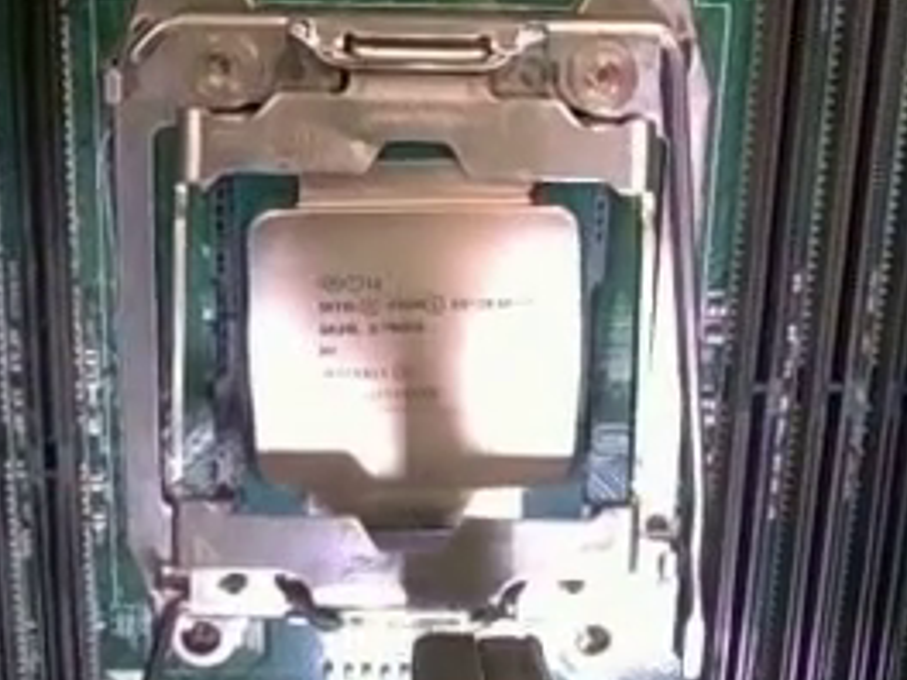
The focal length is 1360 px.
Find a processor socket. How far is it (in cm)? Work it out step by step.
Location: (413, 224)
Edge pixels: (397, 606), (410, 12)
Size in pixels = sqrt((410 - 397)**2 + (606 - 12)**2) = 594 px
Real size ~ 8.1 cm
Distance = focal length * real size / size in pixels = 1360 * 8.1 / 594 = 18.5 cm
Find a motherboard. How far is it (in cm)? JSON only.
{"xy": [572, 36], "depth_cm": 16.6}
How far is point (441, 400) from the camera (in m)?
0.18
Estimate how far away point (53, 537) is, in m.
0.19
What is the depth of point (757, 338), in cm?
18.1
